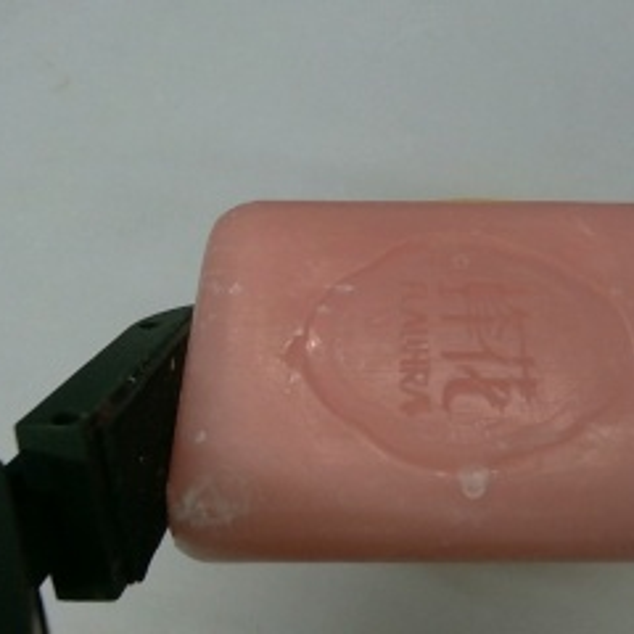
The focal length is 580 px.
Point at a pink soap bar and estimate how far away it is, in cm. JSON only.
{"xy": [463, 402], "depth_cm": 7.5}
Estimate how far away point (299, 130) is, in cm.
23.6
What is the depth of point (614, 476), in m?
0.071
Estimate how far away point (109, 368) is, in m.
0.077
